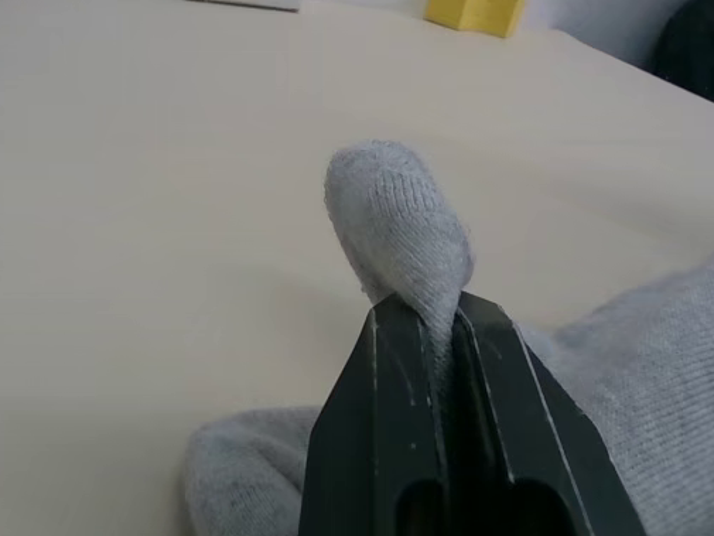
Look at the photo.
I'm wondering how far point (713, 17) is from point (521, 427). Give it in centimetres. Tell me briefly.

The distance separating point (521, 427) and point (713, 17) is roughly 101.7cm.

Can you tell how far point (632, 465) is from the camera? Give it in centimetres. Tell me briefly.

Relative to the camera, point (632, 465) sits at a depth of 7.4cm.

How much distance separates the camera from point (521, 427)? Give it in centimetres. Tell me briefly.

In this image, the depth of point (521, 427) is roughly 6.2cm.

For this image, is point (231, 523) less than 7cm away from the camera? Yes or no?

No.

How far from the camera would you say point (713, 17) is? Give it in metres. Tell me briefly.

Point (713, 17) sits 0.826m from the camera.

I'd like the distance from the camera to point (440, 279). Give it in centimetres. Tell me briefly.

The z-distance from the camera to point (440, 279) is 8.0cm.

